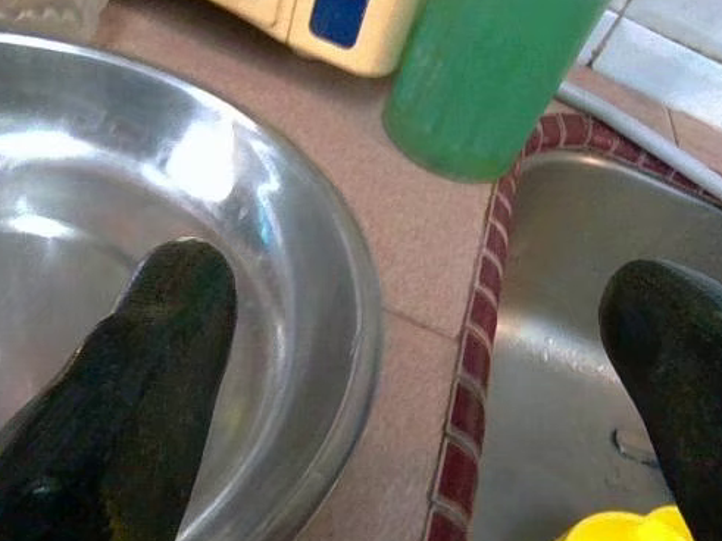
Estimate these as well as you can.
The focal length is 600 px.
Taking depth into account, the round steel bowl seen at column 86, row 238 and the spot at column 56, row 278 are 1.5 cm apart.
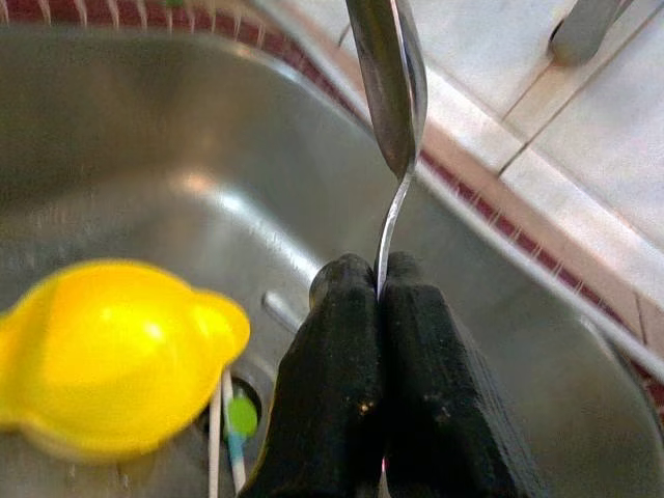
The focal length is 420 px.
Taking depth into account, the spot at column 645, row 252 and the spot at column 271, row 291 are 30.8 cm apart.
